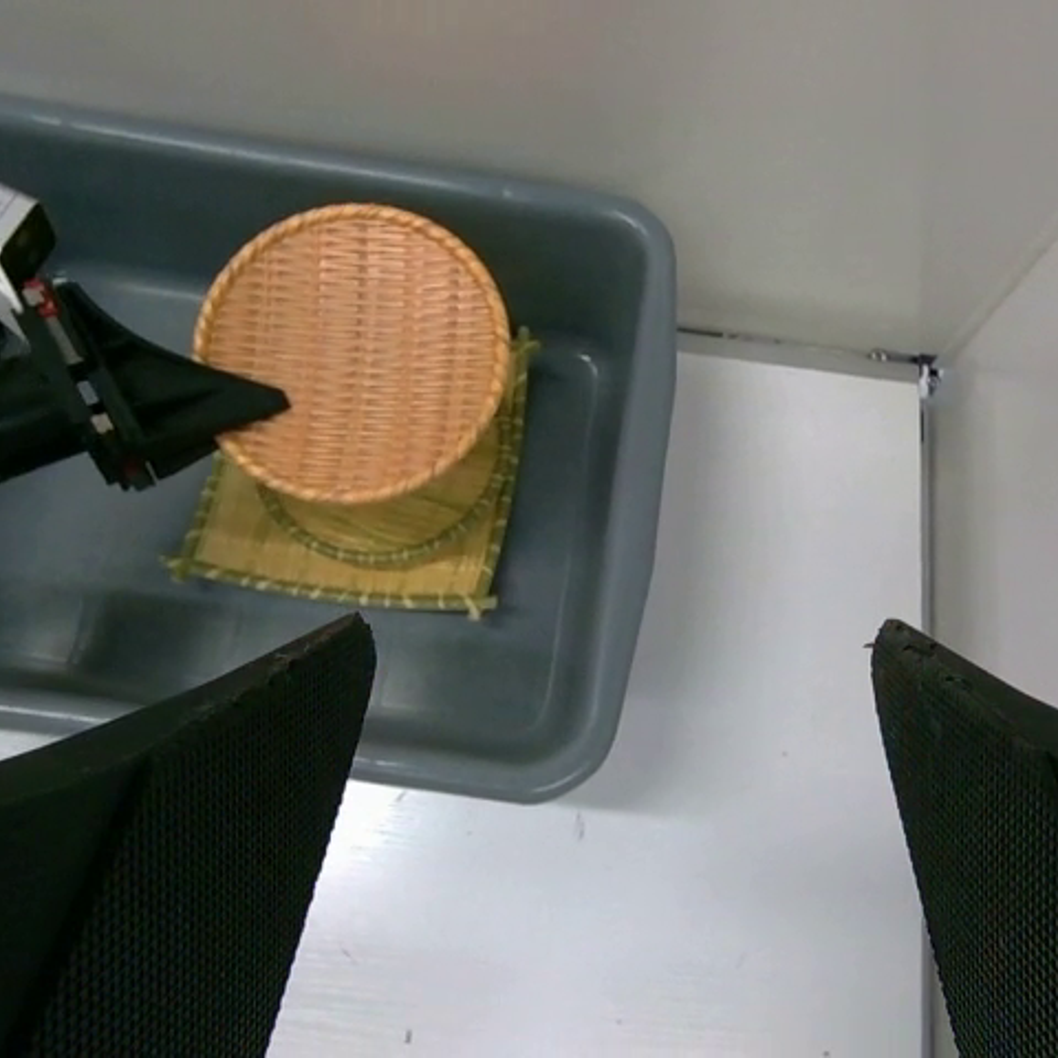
If you kept only the pixel columns with index below width / 2, would the round woven disc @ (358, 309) still be visible? yes
To set a sponge in the opposite half of the image from the round woven disc, should the robot put it in the left or right half? right
